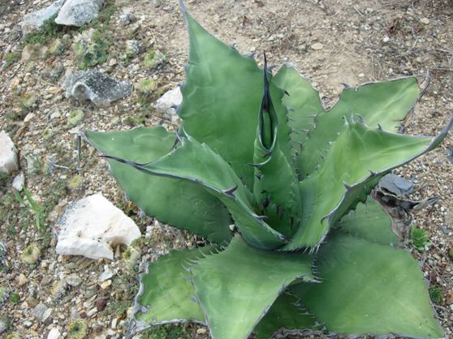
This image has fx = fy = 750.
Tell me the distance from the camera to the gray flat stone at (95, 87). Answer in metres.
The depth is 1.86 m.
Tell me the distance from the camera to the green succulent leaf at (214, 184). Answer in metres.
The depth is 1.11 m.
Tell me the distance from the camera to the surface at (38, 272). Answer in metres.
The depth is 1.60 m.
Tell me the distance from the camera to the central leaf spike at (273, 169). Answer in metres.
The depth is 1.19 m.
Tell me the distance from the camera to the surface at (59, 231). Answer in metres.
The depth is 1.61 m.
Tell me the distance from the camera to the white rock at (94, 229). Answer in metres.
The depth is 1.58 m.
